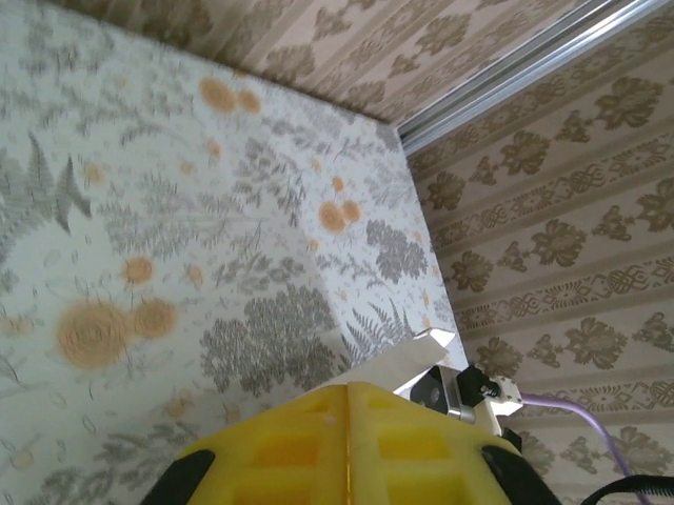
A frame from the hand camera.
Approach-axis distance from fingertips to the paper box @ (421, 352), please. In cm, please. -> 18.0
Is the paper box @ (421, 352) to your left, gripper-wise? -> No
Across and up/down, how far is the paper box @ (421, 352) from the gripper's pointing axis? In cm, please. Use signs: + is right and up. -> (6.0, -13.4)
